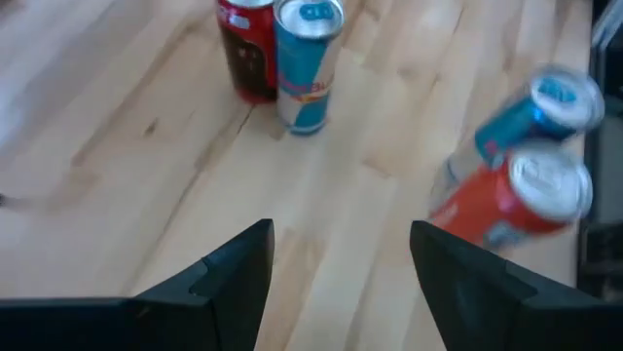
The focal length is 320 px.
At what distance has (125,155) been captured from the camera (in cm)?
31.4

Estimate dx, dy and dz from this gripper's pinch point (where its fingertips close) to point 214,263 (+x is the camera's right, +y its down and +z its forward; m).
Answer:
(-0.033, 0.000, -0.038)

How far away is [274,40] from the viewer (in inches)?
10.44

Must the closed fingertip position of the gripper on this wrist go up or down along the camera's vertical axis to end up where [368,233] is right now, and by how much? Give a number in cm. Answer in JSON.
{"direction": "down", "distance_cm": 3.3}

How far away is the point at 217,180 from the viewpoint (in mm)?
311

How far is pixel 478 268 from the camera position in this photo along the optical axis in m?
0.070

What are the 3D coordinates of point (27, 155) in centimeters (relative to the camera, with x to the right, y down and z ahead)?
(-28.0, -2.3, 30.5)

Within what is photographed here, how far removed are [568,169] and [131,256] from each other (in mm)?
344

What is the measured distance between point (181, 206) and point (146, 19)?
0.830ft

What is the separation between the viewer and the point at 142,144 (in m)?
0.320

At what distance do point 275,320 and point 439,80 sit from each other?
32.8 centimetres

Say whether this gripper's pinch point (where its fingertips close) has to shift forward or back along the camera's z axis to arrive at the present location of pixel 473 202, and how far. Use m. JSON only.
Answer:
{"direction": "forward", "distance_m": 0.123}

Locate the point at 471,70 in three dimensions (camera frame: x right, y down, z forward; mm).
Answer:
(200, -137, 398)

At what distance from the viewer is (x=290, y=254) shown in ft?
0.946

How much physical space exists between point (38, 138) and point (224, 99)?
0.187 m

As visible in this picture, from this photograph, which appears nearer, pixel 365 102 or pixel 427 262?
pixel 427 262

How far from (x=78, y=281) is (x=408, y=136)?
343mm

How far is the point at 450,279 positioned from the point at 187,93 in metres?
0.343

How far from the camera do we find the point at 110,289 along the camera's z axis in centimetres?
26.5

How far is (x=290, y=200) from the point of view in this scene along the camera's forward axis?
0.309 meters

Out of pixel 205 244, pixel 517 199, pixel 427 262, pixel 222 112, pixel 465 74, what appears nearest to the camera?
pixel 427 262

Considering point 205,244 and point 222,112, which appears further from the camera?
point 222,112

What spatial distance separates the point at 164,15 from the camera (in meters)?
0.392

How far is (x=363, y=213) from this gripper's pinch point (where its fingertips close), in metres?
0.205

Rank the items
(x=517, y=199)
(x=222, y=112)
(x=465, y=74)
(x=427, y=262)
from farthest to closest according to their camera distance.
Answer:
(x=465, y=74) > (x=222, y=112) > (x=517, y=199) > (x=427, y=262)

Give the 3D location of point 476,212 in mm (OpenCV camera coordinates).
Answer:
(119, 25, 231)

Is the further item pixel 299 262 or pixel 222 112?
pixel 222 112
